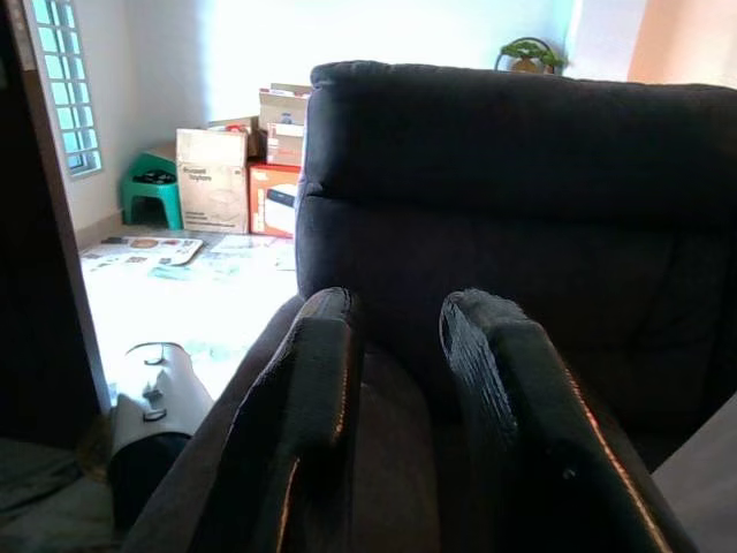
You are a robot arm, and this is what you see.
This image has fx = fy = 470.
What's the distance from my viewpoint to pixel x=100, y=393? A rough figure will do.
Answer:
Approx. 41 in
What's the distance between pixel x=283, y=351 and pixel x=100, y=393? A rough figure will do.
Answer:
Approx. 46 in
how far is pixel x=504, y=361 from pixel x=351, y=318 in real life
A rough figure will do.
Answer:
Approx. 1 in
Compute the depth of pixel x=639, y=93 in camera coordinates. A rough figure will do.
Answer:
Approx. 28 in
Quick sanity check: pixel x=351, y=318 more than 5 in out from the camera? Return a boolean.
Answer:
False
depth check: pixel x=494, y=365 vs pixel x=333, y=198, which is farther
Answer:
Pixel x=333, y=198
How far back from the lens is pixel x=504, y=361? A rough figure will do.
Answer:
Approx. 3 in
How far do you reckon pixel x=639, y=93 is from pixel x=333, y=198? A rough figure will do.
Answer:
Approx. 20 in
